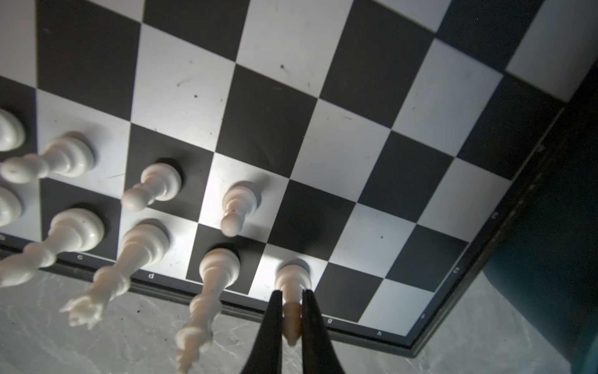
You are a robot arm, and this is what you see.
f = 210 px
how far away is point (161, 362) from the camera in this shot
I need it in inches. No need to be exact.
=> 6 inches.
If you measured straight from point (514, 63) to point (161, 362) with a ruler, what would you get (inches)? No need to be exact.
=> 11 inches.
Point (514, 63) is how far from the camera (inches)? No need to be exact.
=> 3 inches.
Say the depth of point (145, 29). I need it in inches. No need to be exact.
=> 3 inches.
Give me the depth of point (303, 346). I need it in inches. No need to be exact.
=> 3 inches.
